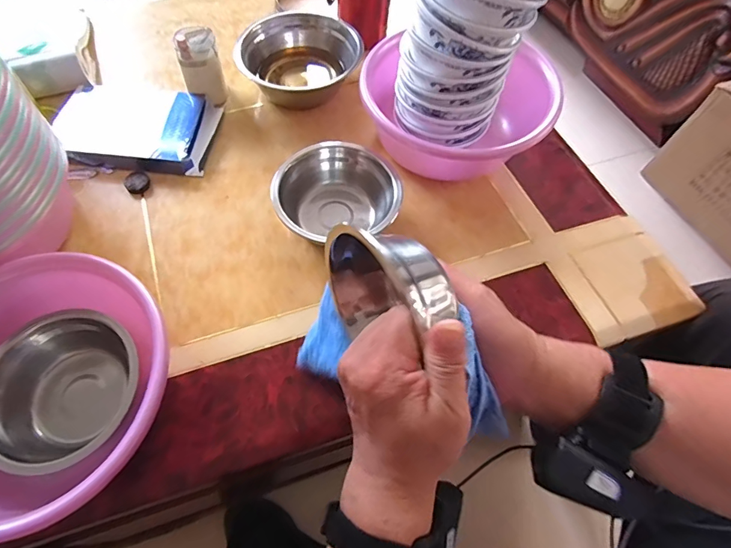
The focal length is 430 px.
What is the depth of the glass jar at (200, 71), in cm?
58.1
